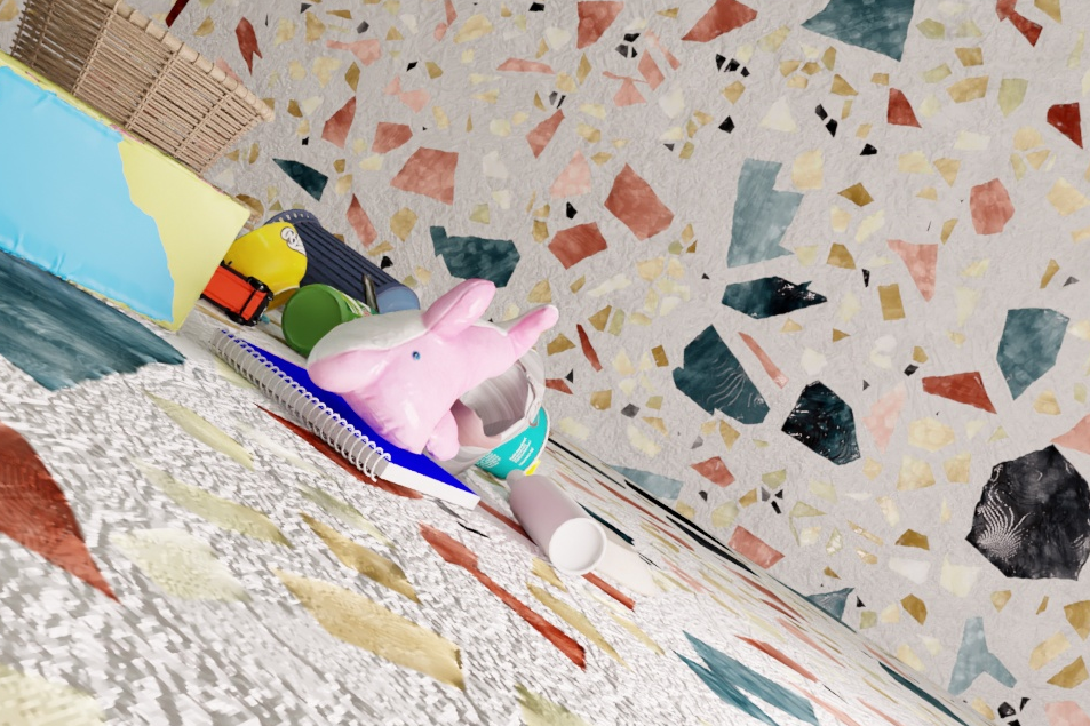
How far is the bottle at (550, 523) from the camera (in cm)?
98.0
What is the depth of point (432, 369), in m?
0.814
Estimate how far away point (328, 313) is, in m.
1.198
